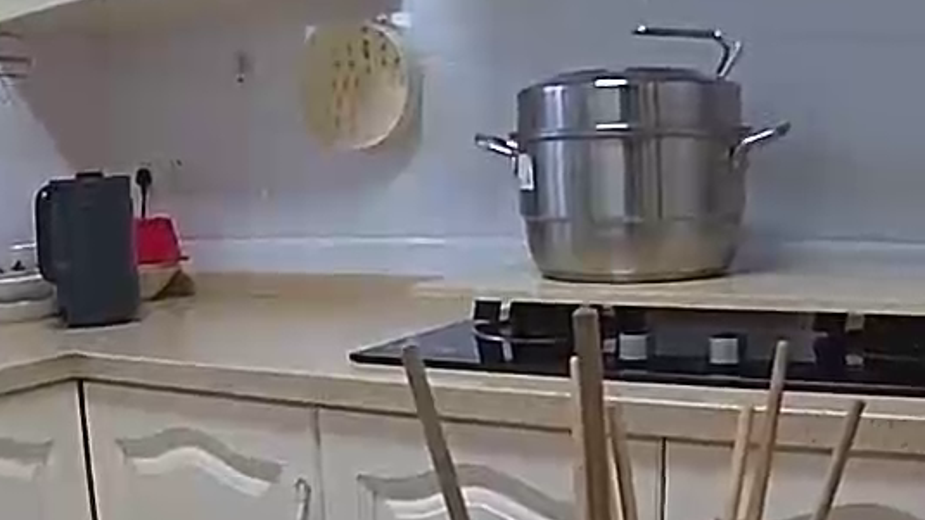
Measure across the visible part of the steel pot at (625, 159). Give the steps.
Real size ≈ 28.4 cm
Opposite edges: (525, 231), (741, 117)
Apparent size = √((741 - 525)² + (231 - 117)²) = 244 px
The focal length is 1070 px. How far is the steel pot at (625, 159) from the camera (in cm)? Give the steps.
Depth = focal length · real size / apparent size = 1070 · 28.4 / 244 = 124.5 cm
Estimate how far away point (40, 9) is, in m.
1.761
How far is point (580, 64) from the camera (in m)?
1.569
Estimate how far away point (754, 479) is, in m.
0.367
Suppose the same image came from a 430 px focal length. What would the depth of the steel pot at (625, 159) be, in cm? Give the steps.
Depth = focal length · real size / apparent size = 430 · 28.4 / 244 = 50.0 cm
